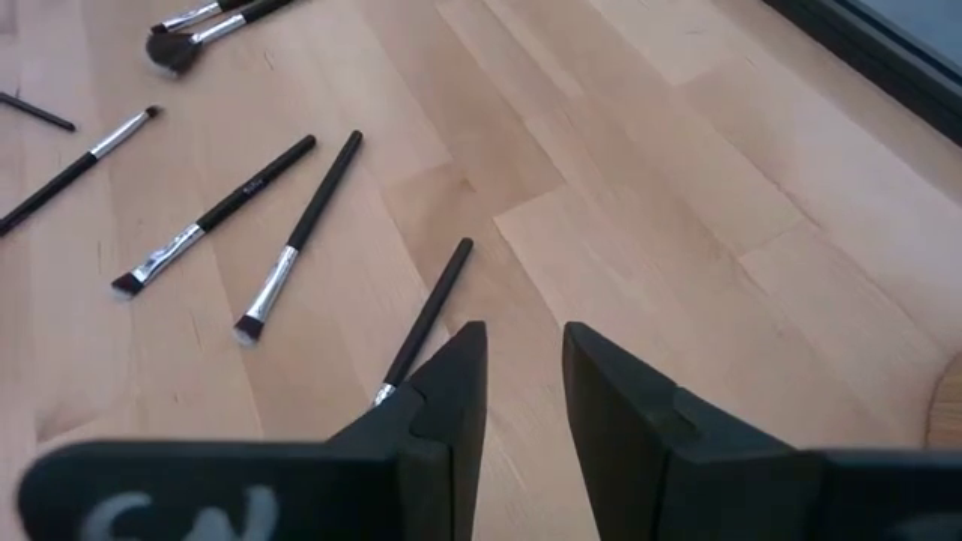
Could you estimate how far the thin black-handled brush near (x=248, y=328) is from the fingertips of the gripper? 0.177 metres
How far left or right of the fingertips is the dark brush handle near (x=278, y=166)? 0.129 metres left
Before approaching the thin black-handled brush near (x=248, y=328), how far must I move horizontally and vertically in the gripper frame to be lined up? 0.123 metres left / 0.054 metres down
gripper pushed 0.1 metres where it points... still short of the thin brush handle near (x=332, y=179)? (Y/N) Y
